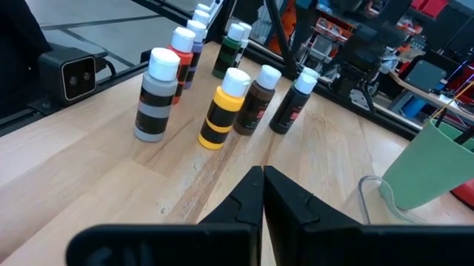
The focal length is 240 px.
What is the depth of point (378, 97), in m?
3.385
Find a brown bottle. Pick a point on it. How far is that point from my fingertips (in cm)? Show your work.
Where the fingertips would meet: pixel (261, 175), depth ≈ 10.9 cm
Brown bottle: pixel (261, 93), depth ≈ 30.7 cm
Ahead = object depth − fingertip depth = 30.7 − 10.9 = 19.8 cm
Right of the fingertips ≈ 1.9 cm
Down from the fingertips ≈ -7.0 cm
Distance = √(ahead² + right² + down²) = √(19.8² + 1.9² + (-7.0)²) = 21.1 cm
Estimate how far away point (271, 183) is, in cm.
8.5
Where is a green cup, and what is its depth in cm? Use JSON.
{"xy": [432, 168], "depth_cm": 30.9}
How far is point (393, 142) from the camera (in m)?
0.555
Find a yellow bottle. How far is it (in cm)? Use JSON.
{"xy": [227, 100], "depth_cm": 25.7}
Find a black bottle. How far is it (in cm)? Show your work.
Location: (297, 97)
Edge pixels: (275, 130), (310, 76)
Apparent span = √((310 − 275)² + (130 − 76)²) = 64 px
Physical span ≈ 9.8 cm
Depth = focal length × physical span ÷ apparent span = 240 × 9.8 ÷ 64 = 36.8 cm
